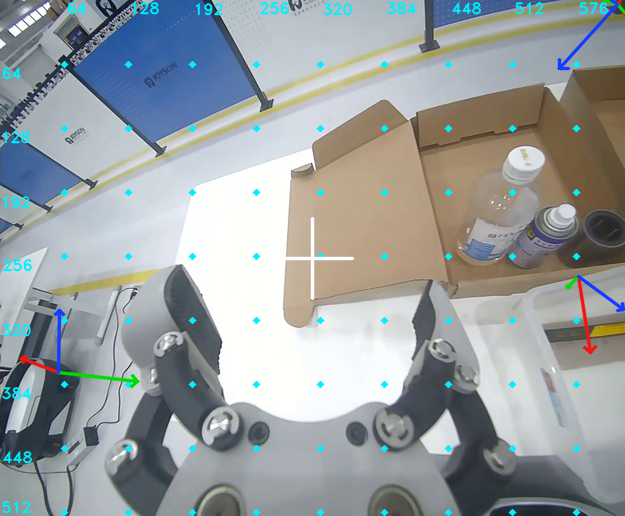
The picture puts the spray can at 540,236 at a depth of 0.25 m.
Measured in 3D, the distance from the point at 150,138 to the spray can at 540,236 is 3.54 m.
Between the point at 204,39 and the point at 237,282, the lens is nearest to the point at 237,282.
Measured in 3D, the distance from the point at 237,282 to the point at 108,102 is 3.08 m.
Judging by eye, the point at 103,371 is 1.58 m from the camera.
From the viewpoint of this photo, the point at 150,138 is 2.65 m away.
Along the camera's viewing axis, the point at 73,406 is 1.54 m out.
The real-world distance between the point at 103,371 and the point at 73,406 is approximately 0.36 m.
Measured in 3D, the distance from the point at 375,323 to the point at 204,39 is 2.60 m.
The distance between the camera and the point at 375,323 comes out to 0.37 m.
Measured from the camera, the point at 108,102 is 2.20 m away.
